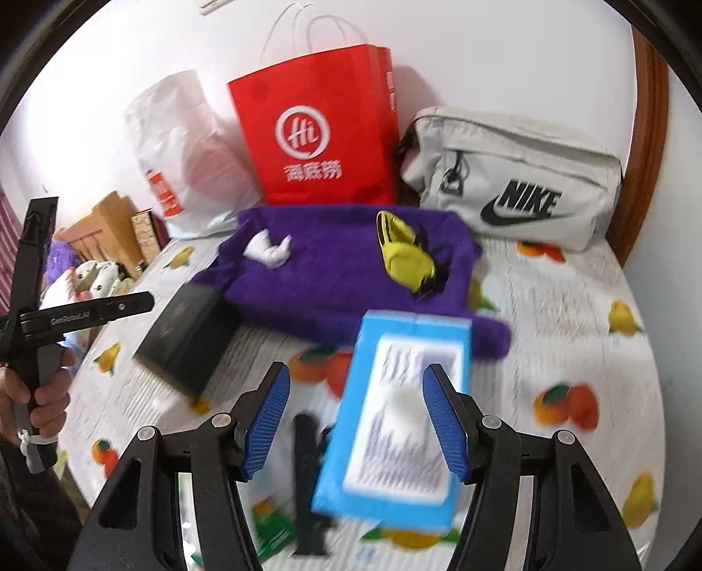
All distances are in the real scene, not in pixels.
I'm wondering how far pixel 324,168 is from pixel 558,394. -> Looks like 0.415m.
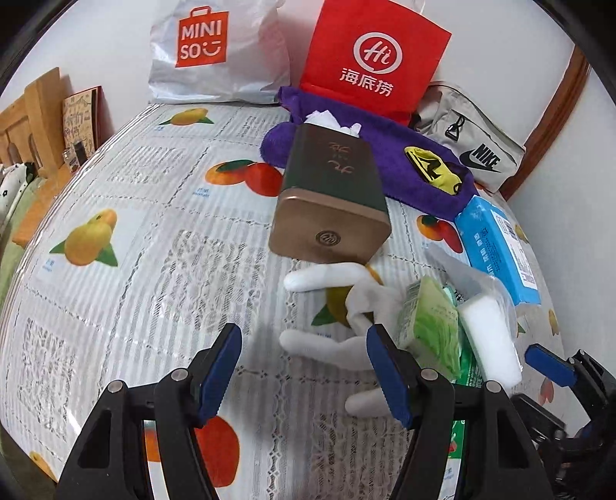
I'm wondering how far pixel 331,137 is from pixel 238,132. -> Looks like 0.152m.
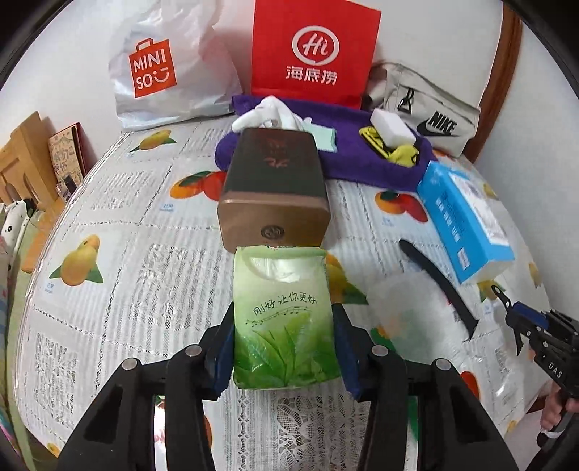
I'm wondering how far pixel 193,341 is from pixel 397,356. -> Looks like 0.133m.
